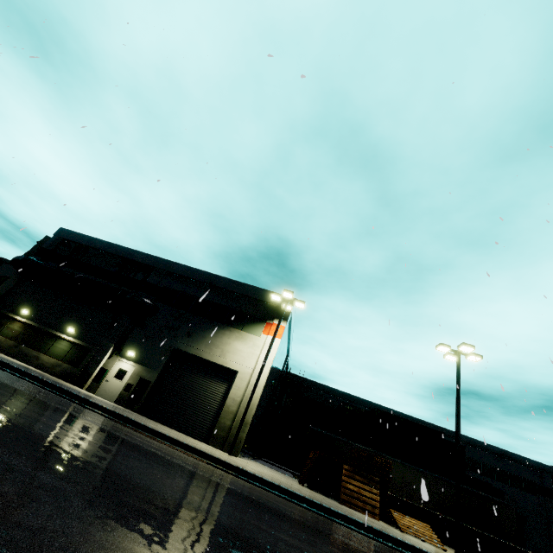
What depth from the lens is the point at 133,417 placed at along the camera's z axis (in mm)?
12672

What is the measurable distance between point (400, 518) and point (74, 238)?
1223 inches

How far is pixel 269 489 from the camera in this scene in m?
9.85

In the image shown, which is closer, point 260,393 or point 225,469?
point 225,469

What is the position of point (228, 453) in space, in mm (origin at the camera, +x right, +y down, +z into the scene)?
(-2522, 9291, 14539)

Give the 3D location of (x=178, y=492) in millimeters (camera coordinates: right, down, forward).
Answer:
(-1786, 3926, 5035)

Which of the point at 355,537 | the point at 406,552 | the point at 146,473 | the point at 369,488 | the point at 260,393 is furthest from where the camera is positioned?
the point at 260,393

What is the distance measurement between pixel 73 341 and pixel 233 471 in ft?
54.1

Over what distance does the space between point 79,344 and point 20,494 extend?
21.1 m

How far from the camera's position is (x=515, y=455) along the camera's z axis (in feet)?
111

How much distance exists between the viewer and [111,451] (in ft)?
19.5

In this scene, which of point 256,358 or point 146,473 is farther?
point 256,358

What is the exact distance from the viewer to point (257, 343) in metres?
19.7

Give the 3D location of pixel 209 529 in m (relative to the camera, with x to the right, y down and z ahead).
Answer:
(-0.94, 3.54, 3.87)

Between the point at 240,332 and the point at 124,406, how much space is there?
8.59 meters

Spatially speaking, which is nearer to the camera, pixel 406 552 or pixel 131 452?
pixel 131 452

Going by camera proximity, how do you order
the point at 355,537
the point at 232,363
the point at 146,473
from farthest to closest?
the point at 232,363
the point at 355,537
the point at 146,473

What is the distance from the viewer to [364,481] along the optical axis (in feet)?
47.9

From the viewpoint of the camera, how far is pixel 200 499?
5129mm

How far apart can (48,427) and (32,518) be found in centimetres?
436

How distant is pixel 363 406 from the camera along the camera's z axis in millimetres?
37188

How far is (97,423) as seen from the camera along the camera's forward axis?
28.7 feet

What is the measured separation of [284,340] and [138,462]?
18722mm
